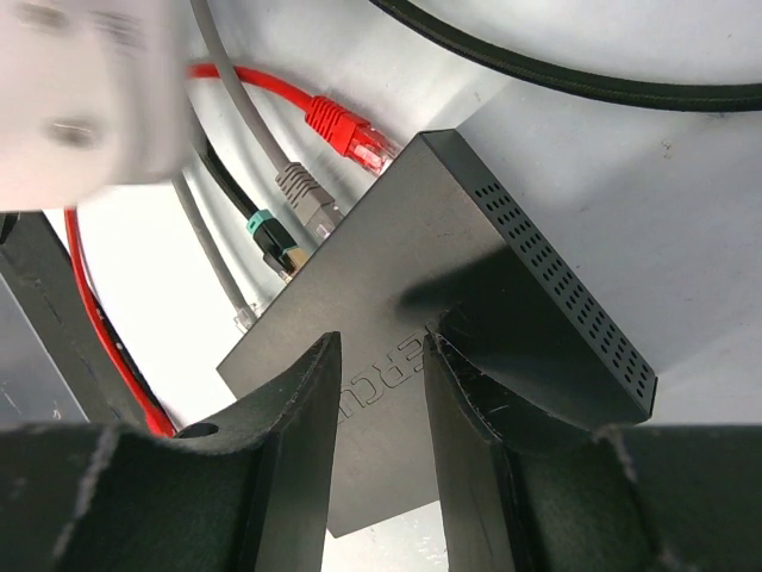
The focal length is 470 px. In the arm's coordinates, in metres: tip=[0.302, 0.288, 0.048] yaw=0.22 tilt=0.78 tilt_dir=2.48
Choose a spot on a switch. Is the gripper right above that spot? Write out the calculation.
Switch: pixel (393, 238)
Spot straight below the gripper: (401, 330)
Gap right in the picture ≈ -0.002 m
Gap up in the picture ≈ 0.031 m
Picture right, in the arm's axes = (cos(yaw), sin(yaw)) = (cos(0.22), sin(0.22)) = (0.976, 0.218)
Picture up, in the arm's axes = (-sin(yaw), cos(yaw)) = (-0.218, 0.976)
Move = gap right × picture right + gap up × picture up = -0.002 × (0.976, 0.218) + 0.031 × (-0.218, 0.976) = (-0.009, 0.030) m
New position = tip + move = (0.302, 0.288) + (-0.009, 0.030) = (0.293, 0.318) m
Length of the move = √((-0.009)² + 0.030²) = 0.031 m
Lined up (within 0.02 m)? 0.031 ≥ 0.02, so no
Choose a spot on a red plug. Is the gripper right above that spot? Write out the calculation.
Red plug: pixel (345, 123)
Spot straight below the gripper: (401, 330)
Gap right in the picture ≈ -0.031 m
Gap up in the picture ≈ 0.067 m
Picture right, in the arm's axes = (cos(yaw), sin(yaw)) = (cos(0.22), sin(0.22)) = (0.976, 0.218)
Picture up, in the arm's axes = (-sin(yaw), cos(yaw)) = (-0.218, 0.976)
Move = gap right × picture right + gap up × picture up = -0.031 × (0.976, 0.218) + 0.067 × (-0.218, 0.976) = (-0.045, 0.059) m
New position = tip + move = (0.302, 0.288) + (-0.045, 0.059) = (0.257, 0.347) m
Length of the move = √((-0.045)² + 0.059²) = 0.074 m
Lined up (within 0.02 m)? 0.074 ≥ 0.02, so no
